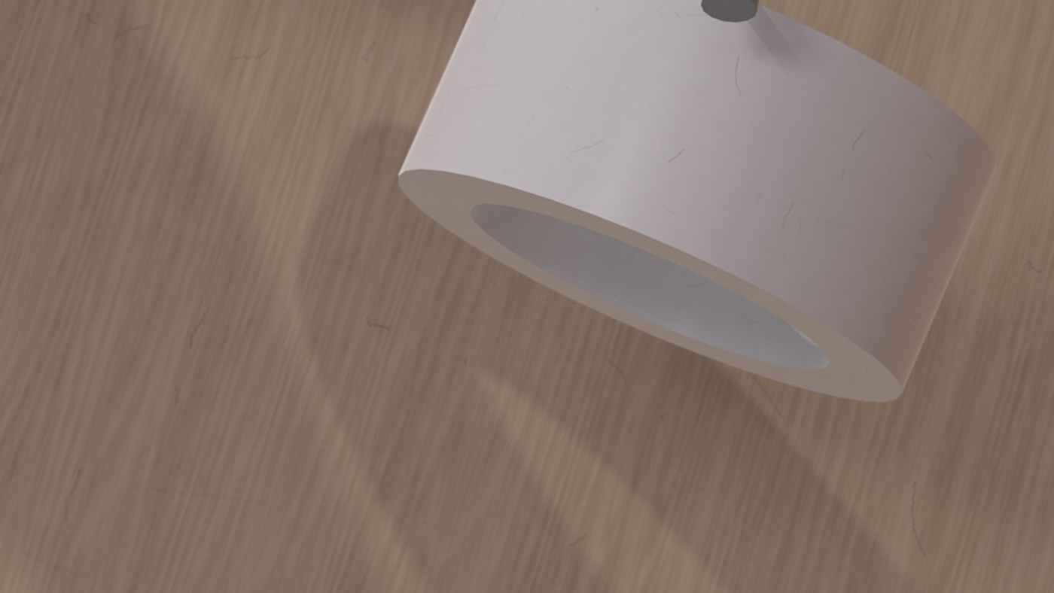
the depth at the spot at (404, 428)?
98.1 cm
I'd like to know the distance between the spot at (404, 428) and the spot at (487, 478).
2.2 cm
Find the distance between the spot at (120, 26) and the spot at (444, 183).
20.0 cm
how far the spot at (833, 367) from the spot at (9, 474)
23.0 cm
The spot at (487, 478) — depth?
97.6 cm
